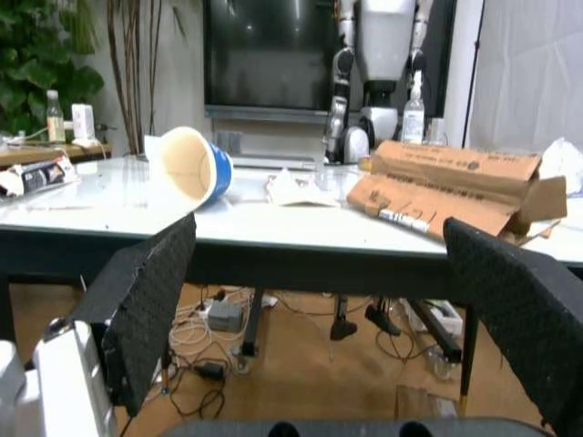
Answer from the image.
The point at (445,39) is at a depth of 2.265 metres.
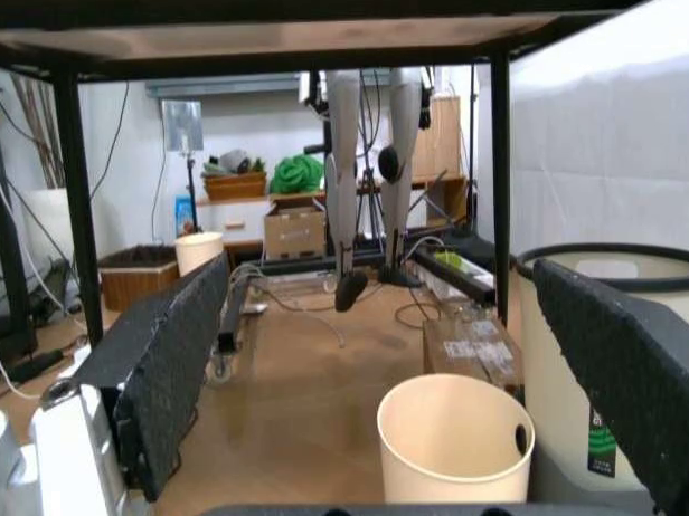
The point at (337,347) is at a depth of 1.386 metres.
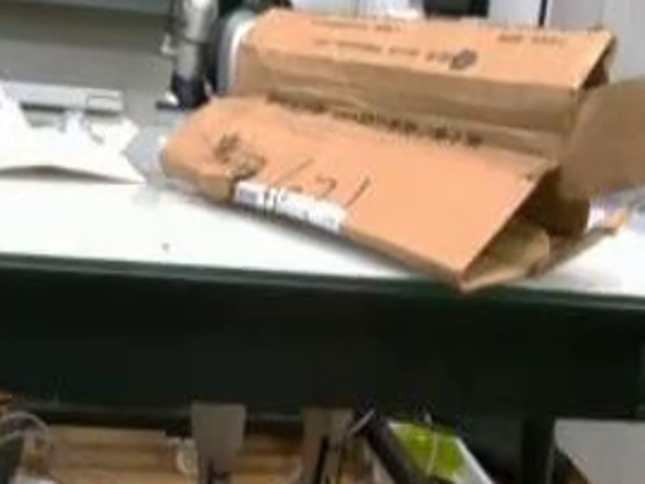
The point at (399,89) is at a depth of 0.374 metres.
